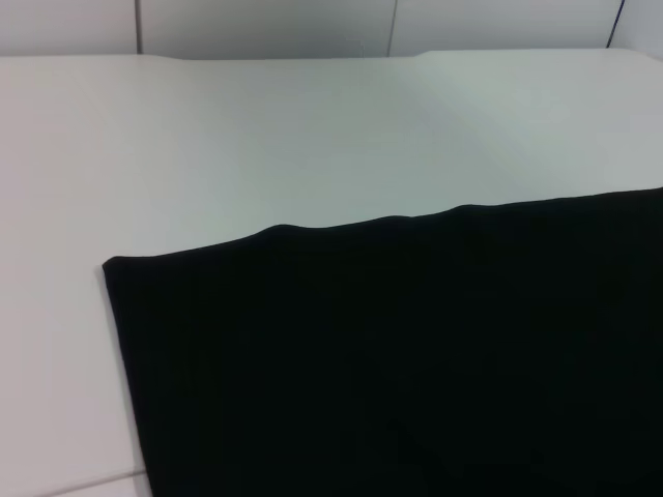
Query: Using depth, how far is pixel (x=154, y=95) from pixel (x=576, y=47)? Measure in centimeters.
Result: 72 centimeters
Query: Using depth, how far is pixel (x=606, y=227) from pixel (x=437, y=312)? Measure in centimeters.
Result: 21 centimeters
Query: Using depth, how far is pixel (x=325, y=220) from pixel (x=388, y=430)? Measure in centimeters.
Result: 21 centimeters
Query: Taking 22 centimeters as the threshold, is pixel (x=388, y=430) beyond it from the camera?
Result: yes
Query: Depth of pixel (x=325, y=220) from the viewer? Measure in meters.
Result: 0.49 meters
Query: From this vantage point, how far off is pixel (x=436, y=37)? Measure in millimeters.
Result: 948 millimeters
